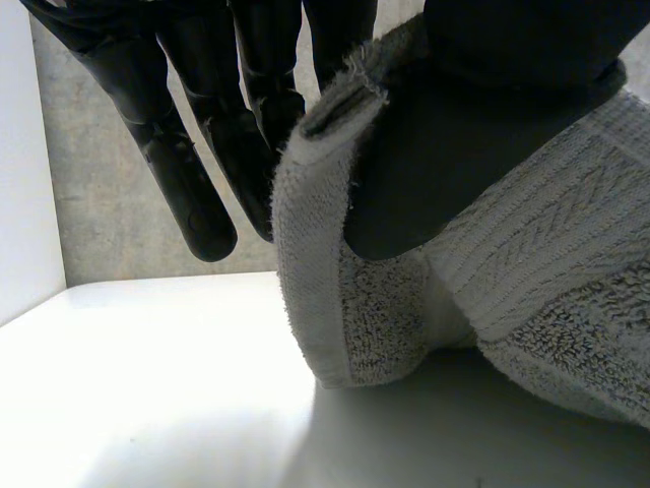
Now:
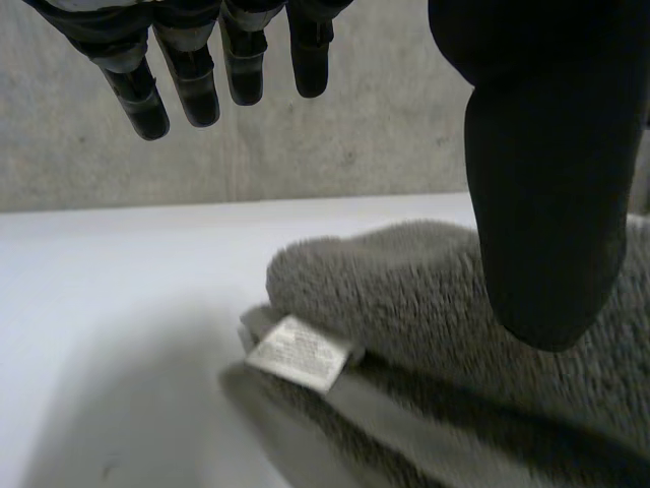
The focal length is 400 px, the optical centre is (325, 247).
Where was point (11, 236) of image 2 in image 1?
[246, 293]
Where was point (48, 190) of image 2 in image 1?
[258, 254]
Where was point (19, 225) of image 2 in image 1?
[245, 283]
